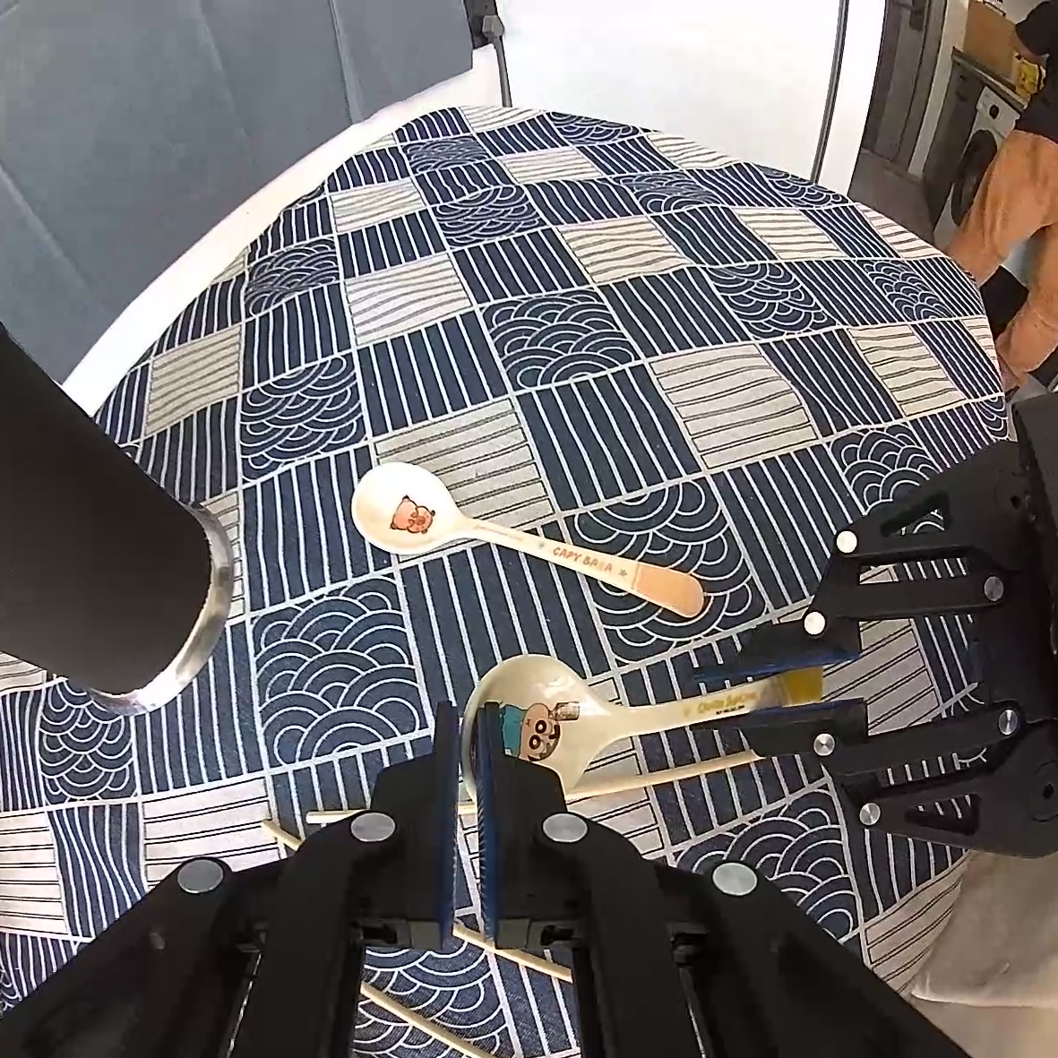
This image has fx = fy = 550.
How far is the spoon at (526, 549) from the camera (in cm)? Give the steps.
Real size ≈ 15.8 cm
Edge pixels: (354, 492), (702, 608)
Size in the image = √((702 - 354)² + (608 - 492)²) = 367 px
Depth = focal length · real size / size in the image = 550 · 15.8 / 367 = 23.7 cm
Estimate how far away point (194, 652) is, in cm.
23.9
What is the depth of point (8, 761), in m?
0.237
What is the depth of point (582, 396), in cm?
26.6
